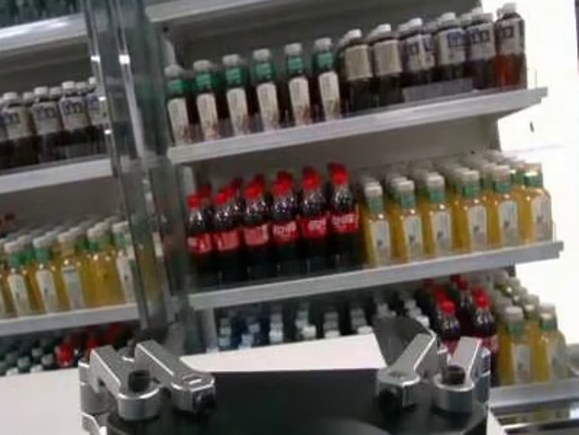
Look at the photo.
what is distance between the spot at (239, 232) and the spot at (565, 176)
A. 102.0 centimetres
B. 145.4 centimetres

A.

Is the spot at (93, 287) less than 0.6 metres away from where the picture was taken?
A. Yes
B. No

B.

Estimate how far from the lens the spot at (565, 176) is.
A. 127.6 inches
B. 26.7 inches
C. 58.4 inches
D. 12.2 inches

C.

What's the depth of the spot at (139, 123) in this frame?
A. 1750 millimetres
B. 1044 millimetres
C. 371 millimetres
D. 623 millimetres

B.

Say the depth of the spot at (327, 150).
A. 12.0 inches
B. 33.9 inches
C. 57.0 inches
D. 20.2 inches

C.

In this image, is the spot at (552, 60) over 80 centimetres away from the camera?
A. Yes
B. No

A.

